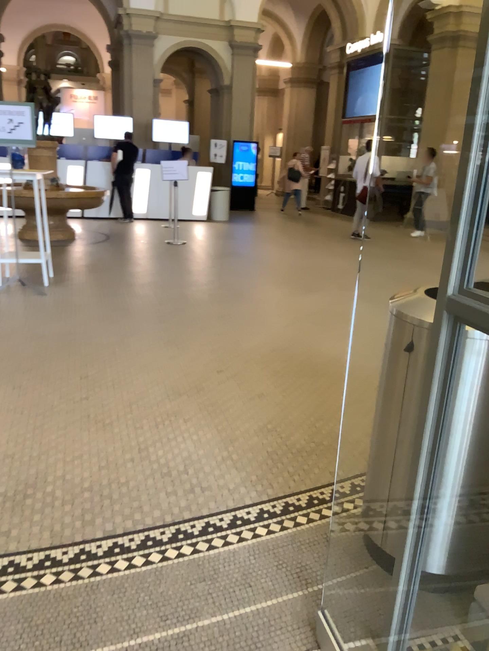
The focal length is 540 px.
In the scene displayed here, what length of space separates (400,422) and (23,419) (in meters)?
2.09

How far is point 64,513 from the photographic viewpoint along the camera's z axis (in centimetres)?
224

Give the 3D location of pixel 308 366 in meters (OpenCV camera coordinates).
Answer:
(0.46, 0.31, 3.97)

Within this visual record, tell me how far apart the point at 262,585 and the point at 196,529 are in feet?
1.27

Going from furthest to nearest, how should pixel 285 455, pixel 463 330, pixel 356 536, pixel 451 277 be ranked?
1. pixel 285 455
2. pixel 356 536
3. pixel 463 330
4. pixel 451 277

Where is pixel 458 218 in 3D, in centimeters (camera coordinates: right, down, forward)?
(49, -24, 125)

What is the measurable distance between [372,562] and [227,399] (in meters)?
1.50

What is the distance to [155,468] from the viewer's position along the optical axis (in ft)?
8.54

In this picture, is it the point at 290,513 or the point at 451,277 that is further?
the point at 290,513

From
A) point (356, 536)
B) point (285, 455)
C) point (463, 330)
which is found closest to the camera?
point (463, 330)

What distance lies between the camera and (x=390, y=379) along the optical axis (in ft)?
6.42

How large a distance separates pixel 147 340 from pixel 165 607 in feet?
8.81

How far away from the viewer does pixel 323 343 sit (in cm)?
445

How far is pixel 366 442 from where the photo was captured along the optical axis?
2.86 m

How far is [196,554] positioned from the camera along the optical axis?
2.06 m

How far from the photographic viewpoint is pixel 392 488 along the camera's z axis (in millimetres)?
2098

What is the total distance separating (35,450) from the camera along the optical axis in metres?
2.70

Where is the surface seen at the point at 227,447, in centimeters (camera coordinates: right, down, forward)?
(-10, 64, 282)

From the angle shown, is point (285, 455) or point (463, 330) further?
point (285, 455)

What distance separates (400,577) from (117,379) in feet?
8.00

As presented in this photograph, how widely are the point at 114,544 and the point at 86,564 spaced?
134 millimetres

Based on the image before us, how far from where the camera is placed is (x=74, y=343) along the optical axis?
4160 millimetres

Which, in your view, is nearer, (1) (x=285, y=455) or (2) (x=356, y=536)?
(2) (x=356, y=536)
